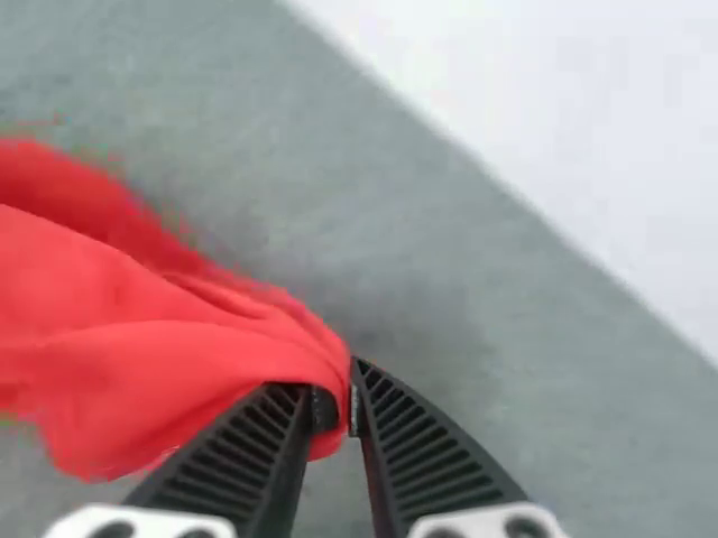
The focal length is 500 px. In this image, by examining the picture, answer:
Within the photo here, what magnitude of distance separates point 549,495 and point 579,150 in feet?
0.893

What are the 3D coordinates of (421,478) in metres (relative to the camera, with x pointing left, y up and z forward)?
(-0.009, -0.036, 0.088)

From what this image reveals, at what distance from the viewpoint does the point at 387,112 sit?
416 mm

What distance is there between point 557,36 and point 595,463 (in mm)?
342

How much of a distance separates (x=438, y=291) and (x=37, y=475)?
27.8 cm

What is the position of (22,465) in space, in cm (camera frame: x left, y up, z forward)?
(17.7, -10.0, 25.7)

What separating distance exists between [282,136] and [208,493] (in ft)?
1.034

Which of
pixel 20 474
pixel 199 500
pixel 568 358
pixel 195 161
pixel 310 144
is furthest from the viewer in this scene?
pixel 568 358

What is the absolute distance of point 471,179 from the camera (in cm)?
44.1

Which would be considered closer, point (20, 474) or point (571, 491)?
point (20, 474)

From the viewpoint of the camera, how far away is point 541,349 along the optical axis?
0.433 m

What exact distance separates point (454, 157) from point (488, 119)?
4.3 cm

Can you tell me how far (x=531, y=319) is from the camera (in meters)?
0.435

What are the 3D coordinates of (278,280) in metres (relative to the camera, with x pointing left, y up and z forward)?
(0.061, -0.008, 0.339)

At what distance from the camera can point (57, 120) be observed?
11.78 inches

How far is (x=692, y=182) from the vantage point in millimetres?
359

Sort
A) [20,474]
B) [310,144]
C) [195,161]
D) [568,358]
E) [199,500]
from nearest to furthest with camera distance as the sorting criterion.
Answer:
[199,500], [20,474], [195,161], [310,144], [568,358]

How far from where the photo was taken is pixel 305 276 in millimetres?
349

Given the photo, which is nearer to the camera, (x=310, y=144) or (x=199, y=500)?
(x=199, y=500)

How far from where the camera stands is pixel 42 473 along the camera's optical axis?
0.260m

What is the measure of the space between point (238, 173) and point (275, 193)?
28 mm

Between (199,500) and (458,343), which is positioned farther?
(458,343)

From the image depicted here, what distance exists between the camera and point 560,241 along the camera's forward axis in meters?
0.476
